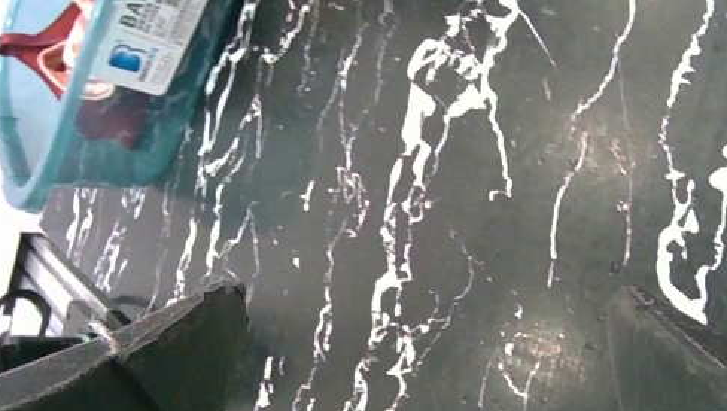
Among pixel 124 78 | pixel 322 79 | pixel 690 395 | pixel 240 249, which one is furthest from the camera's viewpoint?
pixel 124 78

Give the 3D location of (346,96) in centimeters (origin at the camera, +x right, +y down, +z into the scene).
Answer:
(-0.7, -5.5, 33.1)

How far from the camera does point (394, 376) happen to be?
0.887 ft

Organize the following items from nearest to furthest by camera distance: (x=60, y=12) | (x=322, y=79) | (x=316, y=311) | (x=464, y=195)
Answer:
(x=464, y=195)
(x=316, y=311)
(x=322, y=79)
(x=60, y=12)

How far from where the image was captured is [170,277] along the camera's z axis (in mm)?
463

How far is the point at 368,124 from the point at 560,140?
0.375 feet

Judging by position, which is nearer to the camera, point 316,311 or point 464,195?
point 464,195

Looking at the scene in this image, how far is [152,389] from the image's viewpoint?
0.356ft

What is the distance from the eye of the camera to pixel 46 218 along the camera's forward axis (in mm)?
732

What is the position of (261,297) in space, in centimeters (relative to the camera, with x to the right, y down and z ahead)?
(-5.5, 5.1, 36.6)

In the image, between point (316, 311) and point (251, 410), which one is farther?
point (251, 410)

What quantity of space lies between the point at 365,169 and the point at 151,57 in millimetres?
193

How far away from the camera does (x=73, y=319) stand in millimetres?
599

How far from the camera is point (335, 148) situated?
13.06 inches

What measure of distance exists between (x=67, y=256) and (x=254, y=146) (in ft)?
1.13

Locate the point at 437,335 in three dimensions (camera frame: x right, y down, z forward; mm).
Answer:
(30, 52, 255)

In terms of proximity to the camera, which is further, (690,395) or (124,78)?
(124,78)

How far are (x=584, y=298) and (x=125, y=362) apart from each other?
0.491 feet

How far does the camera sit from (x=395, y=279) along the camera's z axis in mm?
280

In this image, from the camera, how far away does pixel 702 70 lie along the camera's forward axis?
0.605 feet

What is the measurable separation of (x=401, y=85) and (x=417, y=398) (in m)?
0.14

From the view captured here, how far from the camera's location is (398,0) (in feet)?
1.02

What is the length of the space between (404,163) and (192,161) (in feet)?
0.73
